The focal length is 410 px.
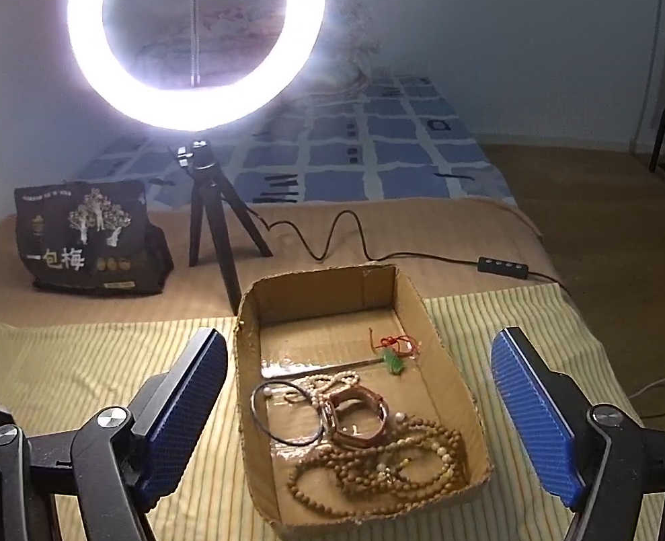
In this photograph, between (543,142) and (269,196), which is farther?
(543,142)

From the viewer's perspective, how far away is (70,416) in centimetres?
35.8

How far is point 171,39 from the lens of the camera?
13.42 inches

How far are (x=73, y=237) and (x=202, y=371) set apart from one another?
49.1 centimetres

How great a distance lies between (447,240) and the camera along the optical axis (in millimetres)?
584

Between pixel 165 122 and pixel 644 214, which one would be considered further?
pixel 644 214

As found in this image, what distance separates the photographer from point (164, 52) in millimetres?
346

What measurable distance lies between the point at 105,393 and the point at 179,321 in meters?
0.126

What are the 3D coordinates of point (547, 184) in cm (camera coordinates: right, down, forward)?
(81.3, -31.0, 139.1)

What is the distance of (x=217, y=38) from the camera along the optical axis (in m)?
0.351

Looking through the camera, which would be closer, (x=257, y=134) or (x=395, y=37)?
(x=257, y=134)

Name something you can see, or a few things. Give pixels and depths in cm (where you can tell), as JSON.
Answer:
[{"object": "small tripod", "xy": [216, 223], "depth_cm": 46.4}, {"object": "black snack bag", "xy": [89, 239], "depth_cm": 48.0}, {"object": "green stone", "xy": [392, 357], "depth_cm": 40.8}, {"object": "shallow cardboard box", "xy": [261, 475], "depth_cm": 29.3}, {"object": "brown bracelet", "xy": [358, 414]}]

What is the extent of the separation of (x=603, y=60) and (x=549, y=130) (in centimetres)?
44.0

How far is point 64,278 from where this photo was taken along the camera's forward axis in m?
0.494

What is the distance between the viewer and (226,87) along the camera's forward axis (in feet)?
1.241

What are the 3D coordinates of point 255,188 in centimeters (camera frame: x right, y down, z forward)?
(-14.7, -15.2, 76.1)

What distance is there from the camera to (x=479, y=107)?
160.7cm

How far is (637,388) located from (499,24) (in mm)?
1436
